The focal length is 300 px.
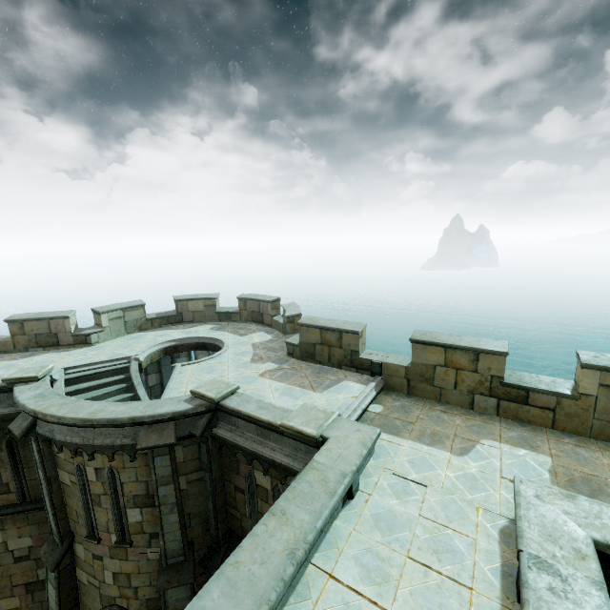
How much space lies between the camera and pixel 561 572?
373cm

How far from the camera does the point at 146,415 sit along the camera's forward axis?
765 cm

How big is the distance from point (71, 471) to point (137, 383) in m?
3.29

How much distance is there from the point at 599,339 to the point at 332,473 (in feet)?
303

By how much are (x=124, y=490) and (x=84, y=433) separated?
203cm

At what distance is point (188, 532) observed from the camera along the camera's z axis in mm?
8977

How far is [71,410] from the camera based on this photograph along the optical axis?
7953 mm

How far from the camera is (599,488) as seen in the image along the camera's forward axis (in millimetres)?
5691

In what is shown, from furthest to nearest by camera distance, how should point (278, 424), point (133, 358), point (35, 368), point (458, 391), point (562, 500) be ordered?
point (133, 358)
point (35, 368)
point (458, 391)
point (278, 424)
point (562, 500)

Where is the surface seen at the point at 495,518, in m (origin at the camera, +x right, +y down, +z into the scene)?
(3.21, 3.60, 5.15)

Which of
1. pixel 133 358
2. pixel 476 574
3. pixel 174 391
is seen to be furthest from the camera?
pixel 133 358

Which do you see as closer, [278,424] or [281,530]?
[281,530]

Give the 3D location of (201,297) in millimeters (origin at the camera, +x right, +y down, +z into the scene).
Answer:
(-5605, -387, 16531)

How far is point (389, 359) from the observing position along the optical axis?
953 centimetres

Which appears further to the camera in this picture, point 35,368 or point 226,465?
point 35,368

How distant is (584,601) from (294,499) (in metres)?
3.64

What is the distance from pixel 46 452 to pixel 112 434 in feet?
9.34

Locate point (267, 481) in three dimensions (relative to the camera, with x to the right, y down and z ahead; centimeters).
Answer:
(-99, 467, 805)

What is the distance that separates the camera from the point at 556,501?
4723 millimetres

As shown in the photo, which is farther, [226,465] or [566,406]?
[226,465]

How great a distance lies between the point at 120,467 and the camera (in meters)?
8.27

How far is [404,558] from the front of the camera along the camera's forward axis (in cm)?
452

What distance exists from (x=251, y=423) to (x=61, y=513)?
22.7ft
